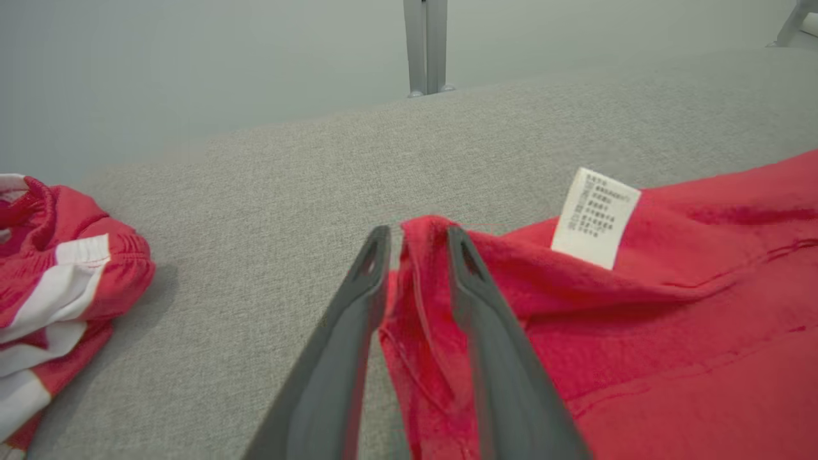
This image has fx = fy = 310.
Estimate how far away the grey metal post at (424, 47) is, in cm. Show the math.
Physical size ≈ 7.5 cm
Endpoints: (407, 47), (446, 47)
Size in the image = 446 − 407 = 39 px
Depth = focal length × physical size ÷ size in the image = 310 × 7.5 ÷ 39 = 59.6 cm
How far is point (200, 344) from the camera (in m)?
0.149
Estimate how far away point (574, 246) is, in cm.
11.8
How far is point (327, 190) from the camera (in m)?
0.221
